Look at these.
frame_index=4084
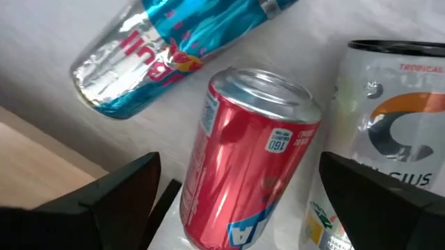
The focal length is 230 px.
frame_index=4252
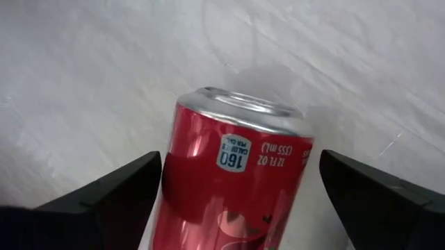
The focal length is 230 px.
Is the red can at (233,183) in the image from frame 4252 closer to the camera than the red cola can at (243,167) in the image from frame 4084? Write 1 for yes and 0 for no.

1

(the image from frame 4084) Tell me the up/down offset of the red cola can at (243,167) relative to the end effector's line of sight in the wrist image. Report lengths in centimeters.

Down 0.3cm

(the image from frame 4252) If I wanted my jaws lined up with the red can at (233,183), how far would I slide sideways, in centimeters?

Left 0.6cm

